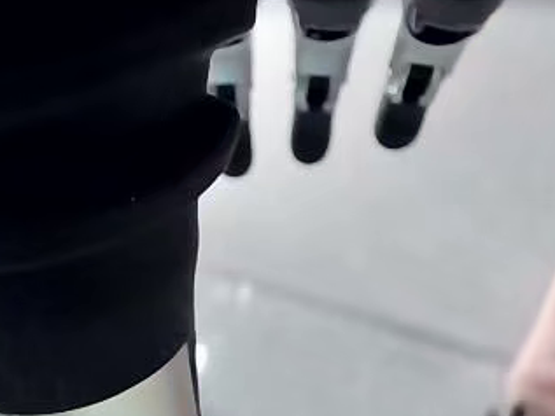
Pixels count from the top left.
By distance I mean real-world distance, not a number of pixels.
The estimated distance from pixel (428,44) to pixel (347,366) is 0.608 metres.
Pixel (74,245) appears at a camera distance of 0.058 metres.
The distance from the camera to pixel (428,44) is 0.145 metres.
From the viewpoint of this photo, pixel (400,353) is 0.689 metres away.
With pixel (133,325) set to zero depth, pixel (347,366) sits at 0.627 metres.
From the viewpoint of this photo, pixel (321,317) is 0.769 metres away.
